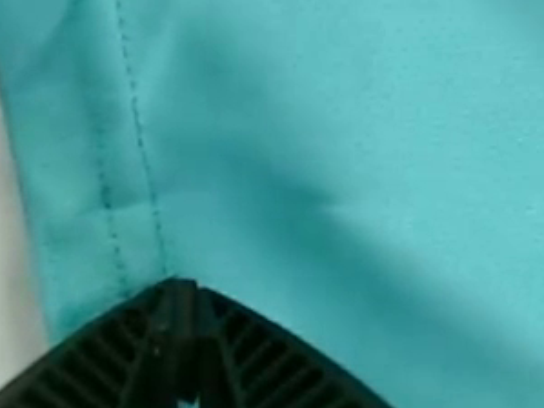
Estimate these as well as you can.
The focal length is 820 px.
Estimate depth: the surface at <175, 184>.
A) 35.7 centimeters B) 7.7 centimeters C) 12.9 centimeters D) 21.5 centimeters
C

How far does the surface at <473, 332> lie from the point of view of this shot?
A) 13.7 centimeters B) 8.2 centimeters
A

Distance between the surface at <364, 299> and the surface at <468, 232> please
2.0 centimeters

